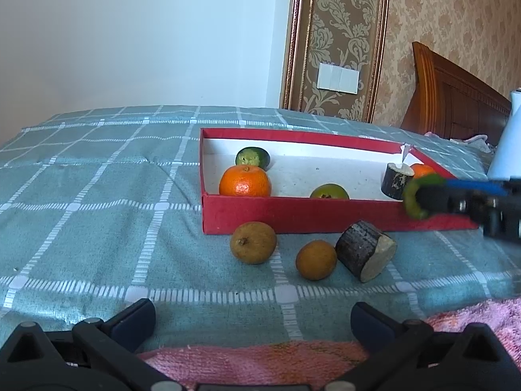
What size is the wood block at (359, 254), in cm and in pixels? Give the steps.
Real size ≈ 3.4 cm
Endpoints: (346, 268), (382, 232)
Size in the image = √((382 − 346)² + (268 − 232)²) = 51 px
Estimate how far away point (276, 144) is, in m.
0.375
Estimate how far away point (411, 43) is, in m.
0.949
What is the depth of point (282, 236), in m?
0.228
